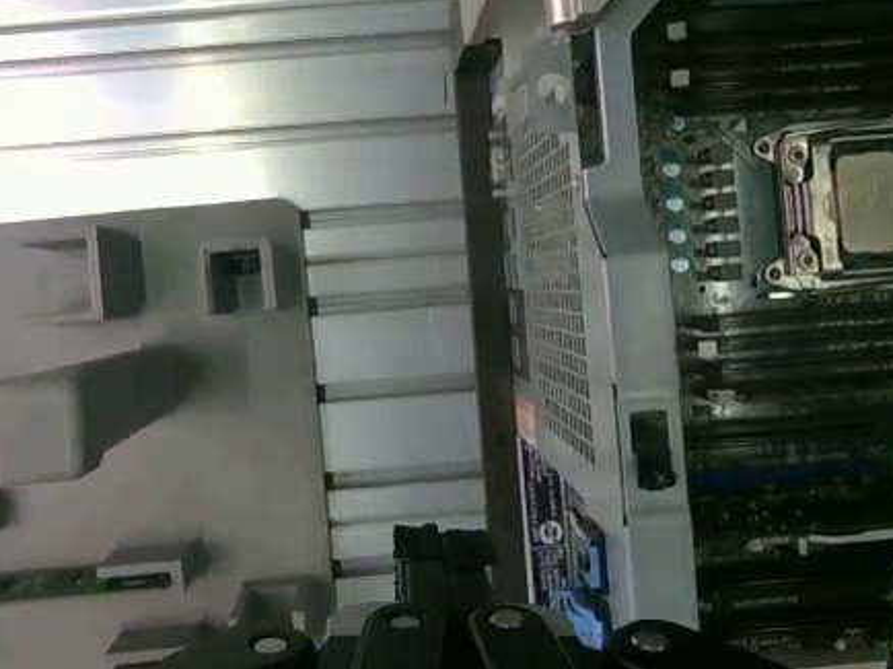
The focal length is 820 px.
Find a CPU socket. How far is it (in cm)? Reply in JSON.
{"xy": [875, 190], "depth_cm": 35.1}
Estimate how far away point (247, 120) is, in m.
0.374
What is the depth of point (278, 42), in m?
0.376
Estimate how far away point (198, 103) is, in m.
0.374
